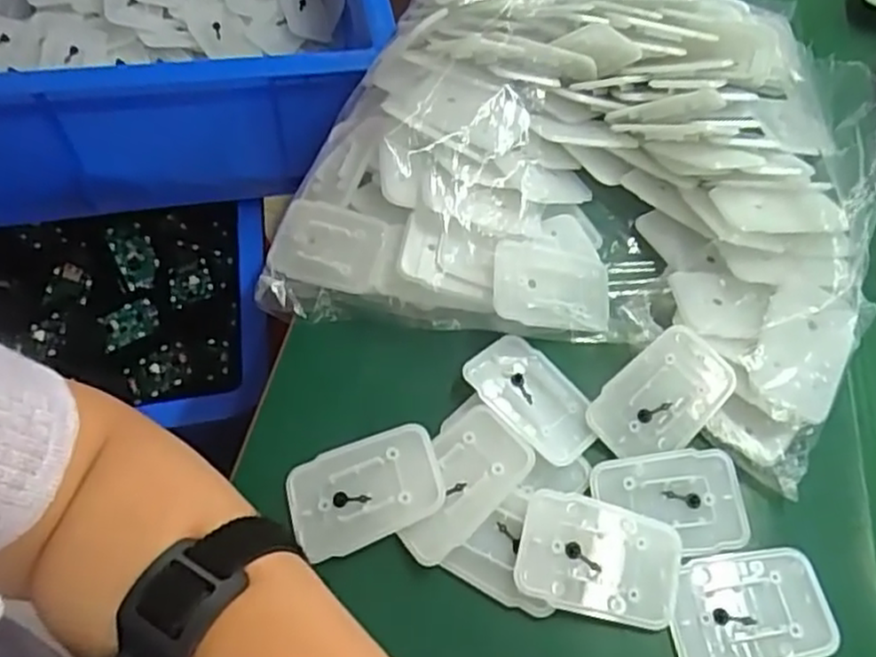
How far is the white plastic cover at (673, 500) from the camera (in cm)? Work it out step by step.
Opposite edges: (591, 495), (741, 495)
Actual span: about 6.9 cm
Apparent span = 741 - 591 = 150 px
Focal length: about 700 px
Depth = focal length * actual span / apparent span = 700 * 6.9 / 150 = 32.2 cm
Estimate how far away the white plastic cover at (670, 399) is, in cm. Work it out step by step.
Opposite edges: (610, 450), (712, 348)
Actual span: about 7.0 cm
Apparent span = sqrt((712 - 610)^2 + (450 - 348)^2) = 144 px
Depth = focal length * actual span / apparent span = 700 * 7.0 / 144 = 34.0 cm
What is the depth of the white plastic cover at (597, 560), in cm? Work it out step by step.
Opposite edges: (519, 541), (678, 580)
Actual span: about 7.1 cm
Apparent span = sqrt((678 - 519)^2 + (580 - 541)^2) = 164 px
Depth = focal length * actual span / apparent span = 700 * 7.1 / 164 = 30.3 cm
